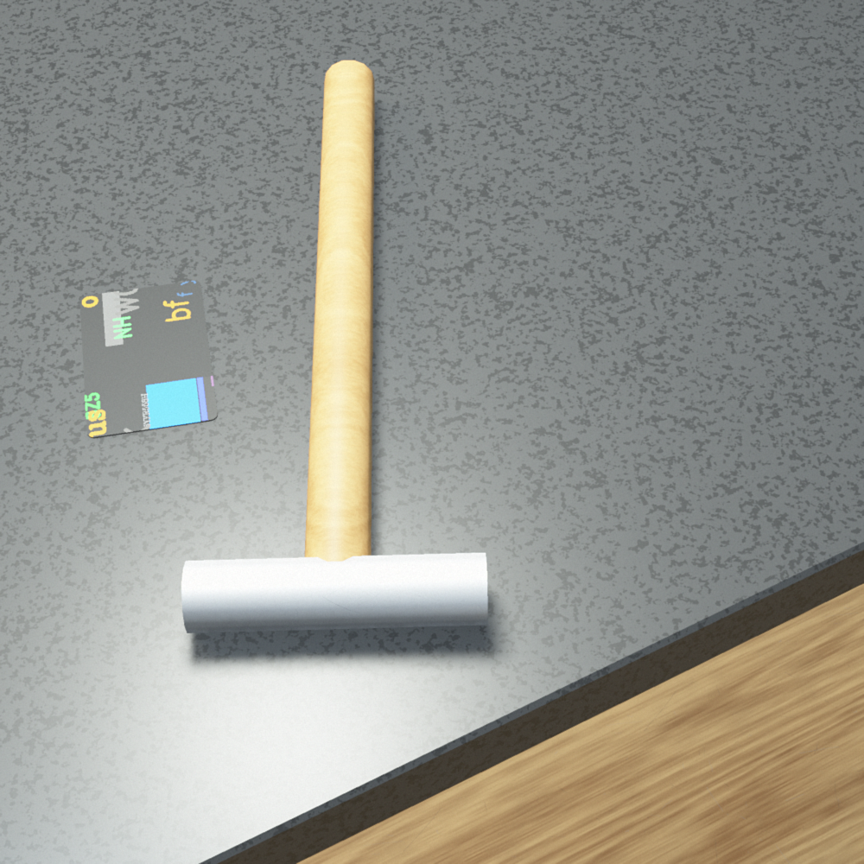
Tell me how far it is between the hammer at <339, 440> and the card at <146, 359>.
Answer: around 4.5 inches
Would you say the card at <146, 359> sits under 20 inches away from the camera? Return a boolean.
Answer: false
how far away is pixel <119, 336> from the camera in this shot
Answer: around 27.6 inches
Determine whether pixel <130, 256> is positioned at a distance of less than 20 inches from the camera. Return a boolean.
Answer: false
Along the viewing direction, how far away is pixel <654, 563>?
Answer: around 24.2 inches
